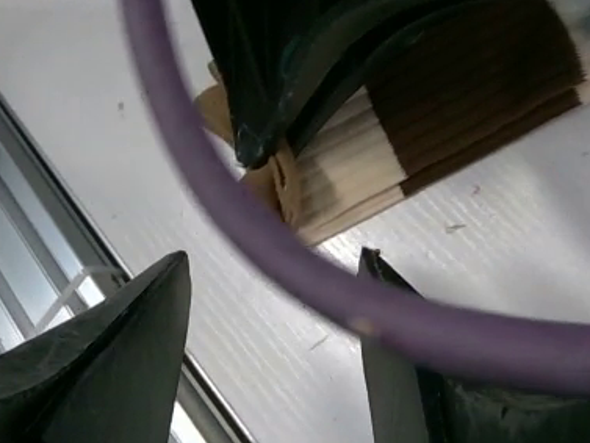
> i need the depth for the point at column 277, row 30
18.7 centimetres
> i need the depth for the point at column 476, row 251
20.9 centimetres
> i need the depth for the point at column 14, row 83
31.2 centimetres
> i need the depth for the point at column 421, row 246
21.7 centimetres
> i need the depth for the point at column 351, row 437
21.9 centimetres
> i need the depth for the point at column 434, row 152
21.4 centimetres
